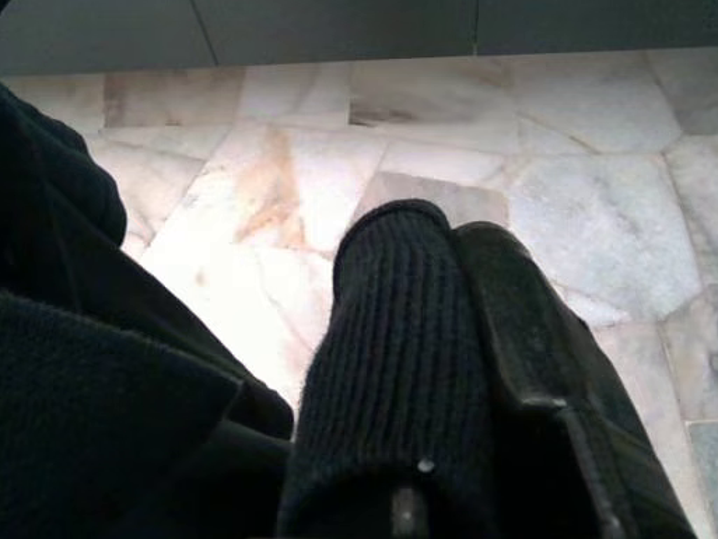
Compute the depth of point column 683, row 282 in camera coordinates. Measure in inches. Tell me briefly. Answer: Roughly 33.2 inches from the viewpoint.
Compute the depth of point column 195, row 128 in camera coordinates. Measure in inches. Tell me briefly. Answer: Roughly 45.7 inches from the viewpoint.
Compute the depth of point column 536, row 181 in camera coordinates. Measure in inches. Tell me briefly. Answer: Roughly 38.5 inches from the viewpoint.
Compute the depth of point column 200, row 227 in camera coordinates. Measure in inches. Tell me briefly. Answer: Roughly 39.7 inches from the viewpoint.
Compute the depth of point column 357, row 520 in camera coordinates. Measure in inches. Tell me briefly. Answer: Roughly 2.8 inches from the viewpoint.
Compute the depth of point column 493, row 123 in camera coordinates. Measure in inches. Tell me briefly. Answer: Roughly 41.9 inches from the viewpoint.
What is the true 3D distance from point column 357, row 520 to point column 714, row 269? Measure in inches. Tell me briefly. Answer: Around 37.1 inches, point to point.
